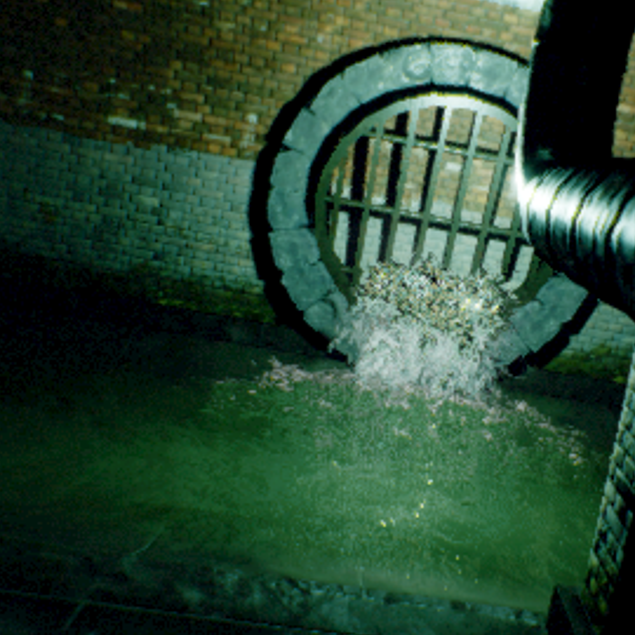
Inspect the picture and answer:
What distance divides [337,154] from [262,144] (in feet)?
3.18

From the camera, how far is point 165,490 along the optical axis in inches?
228

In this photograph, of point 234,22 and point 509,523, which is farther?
point 234,22

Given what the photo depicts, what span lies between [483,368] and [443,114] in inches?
105

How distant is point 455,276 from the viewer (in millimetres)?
7924

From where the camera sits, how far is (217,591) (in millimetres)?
3786

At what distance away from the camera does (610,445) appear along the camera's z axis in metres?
7.41

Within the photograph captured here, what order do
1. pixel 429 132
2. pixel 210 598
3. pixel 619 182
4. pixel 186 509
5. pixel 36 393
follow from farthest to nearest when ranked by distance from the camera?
pixel 429 132
pixel 36 393
pixel 186 509
pixel 210 598
pixel 619 182

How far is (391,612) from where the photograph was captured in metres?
3.75

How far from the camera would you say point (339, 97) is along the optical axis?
287 inches

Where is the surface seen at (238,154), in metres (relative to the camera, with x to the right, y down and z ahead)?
(-0.77, -1.68, 7.87)

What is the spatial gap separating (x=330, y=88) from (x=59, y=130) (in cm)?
279

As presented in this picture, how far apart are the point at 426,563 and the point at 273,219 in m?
3.97

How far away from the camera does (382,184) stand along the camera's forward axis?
7783 mm

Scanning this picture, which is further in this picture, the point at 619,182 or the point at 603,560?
the point at 603,560

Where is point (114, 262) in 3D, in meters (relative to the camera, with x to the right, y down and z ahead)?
(-2.06, -0.58, 8.25)

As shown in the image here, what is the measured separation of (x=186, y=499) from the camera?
18.7ft

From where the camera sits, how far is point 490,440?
724cm

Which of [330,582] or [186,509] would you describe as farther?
[186,509]

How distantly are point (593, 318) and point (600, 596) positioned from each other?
4.99m

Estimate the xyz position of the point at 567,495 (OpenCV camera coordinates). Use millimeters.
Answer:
(2276, 1613, 6607)

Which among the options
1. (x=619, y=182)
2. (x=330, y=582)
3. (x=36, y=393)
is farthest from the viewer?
(x=36, y=393)

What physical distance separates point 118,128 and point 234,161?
1.17 meters
